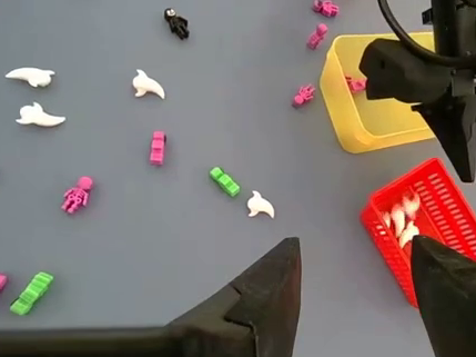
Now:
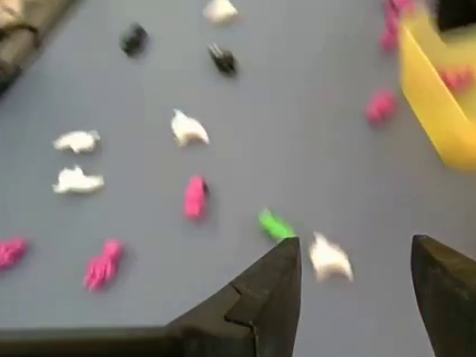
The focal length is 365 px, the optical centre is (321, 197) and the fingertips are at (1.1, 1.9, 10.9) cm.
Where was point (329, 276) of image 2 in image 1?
[257, 212]
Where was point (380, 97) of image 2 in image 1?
[304, 87]
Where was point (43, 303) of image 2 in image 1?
[21, 221]
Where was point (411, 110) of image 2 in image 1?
[324, 102]
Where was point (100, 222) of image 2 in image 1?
[64, 157]
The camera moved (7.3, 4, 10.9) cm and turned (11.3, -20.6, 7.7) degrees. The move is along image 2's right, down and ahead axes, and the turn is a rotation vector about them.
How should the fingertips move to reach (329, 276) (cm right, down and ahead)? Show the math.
In image 1: (257, 212)
Lens distortion: small
Corrected for the turn = (257, 212) rotated by (-11.3, 20.6, -7.7) degrees = (398, 286)
Disparity in x = 398 - 329 = 69 px
Pixels from centre = 398 - 321 = 77 px
Depth = (focal length × move right - pixels from centre × move ahead) / disparity = (365 × 7.3 - 77 × 10.9) / 69 = (2664.5 - 839.3) / 69 = 1825.2 / 69 = 26.5 cm
Right of the camera = (x - centre x) × depth / focal length = (329 - 321) × 26.5 / 365 = 0.6 cm
Down from the camera = (y - centre y) × depth / focal length = (276 - 197) × 26.5 / 365 = 5.7 cm
Offset = (right, down, depth) - fingertips = (0.6, 5.7, 26.5) - (1.1, 1.9, 10.9) = (-0.5, 3.8, 15.6) cm
Would the fingertips close on that exact spot? no
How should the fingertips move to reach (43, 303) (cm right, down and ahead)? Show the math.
In image 1: (21, 221)
Lens distortion: small
Corrected for the turn = (21, 221) rotated by (-11.3, 20.6, -7.7) degrees = (199, 311)
Disparity in x = 199 - 43 = 156 px
Pixels from centre = 199 - 321 = -122 px
Depth = (focal length × move right - pixels from centre × move ahead) / disparity = (365 × 7.3 - (-122) × 10.9) / 156 = (2664.5 - (-1329.8)) / 156 = 3994.3 / 156 = 25.6 cm
Right of the camera ≈ -19.8 cm
Down from the camera ≈ 7.5 cm
Offset = (right, down, depth) - fingertips = (-19.8, 7.5, 25.6) - (1.1, 1.9, 10.9) = (-20.9, 5.6, 14.7) cm
Would the fingertips close on that exact spot? no
